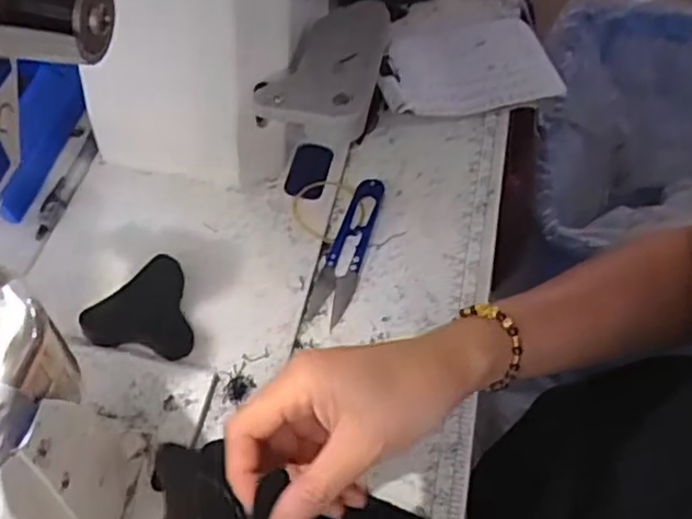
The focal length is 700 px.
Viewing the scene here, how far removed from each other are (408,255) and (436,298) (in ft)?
0.121

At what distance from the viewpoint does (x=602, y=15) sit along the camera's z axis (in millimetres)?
851

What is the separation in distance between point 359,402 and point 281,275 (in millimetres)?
165

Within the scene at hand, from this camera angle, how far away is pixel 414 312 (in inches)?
17.74

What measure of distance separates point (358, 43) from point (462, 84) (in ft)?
0.437

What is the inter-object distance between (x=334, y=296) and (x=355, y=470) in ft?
0.540

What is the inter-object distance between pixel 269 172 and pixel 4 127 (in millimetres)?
334

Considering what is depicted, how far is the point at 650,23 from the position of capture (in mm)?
851

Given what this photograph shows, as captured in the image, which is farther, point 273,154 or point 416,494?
point 273,154

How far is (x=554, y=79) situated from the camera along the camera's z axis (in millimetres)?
543

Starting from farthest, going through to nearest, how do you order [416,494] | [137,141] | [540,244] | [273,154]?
[540,244], [137,141], [273,154], [416,494]

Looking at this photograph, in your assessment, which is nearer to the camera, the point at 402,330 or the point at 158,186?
the point at 402,330

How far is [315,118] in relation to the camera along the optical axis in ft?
1.383

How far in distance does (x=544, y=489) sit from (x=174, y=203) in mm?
307

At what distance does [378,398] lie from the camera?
317 millimetres

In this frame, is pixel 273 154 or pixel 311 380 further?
pixel 273 154

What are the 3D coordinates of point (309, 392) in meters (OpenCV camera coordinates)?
(-0.017, 0.060, 0.315)

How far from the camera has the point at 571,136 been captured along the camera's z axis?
2.595 ft

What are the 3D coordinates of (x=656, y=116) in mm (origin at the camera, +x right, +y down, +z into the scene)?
(399, -184, 900)

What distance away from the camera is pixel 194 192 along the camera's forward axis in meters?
0.501

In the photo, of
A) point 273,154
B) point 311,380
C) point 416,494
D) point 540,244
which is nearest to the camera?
point 311,380

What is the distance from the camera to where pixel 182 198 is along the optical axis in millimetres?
497

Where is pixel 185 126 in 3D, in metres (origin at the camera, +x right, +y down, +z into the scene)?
(-0.126, -0.105, 0.552)
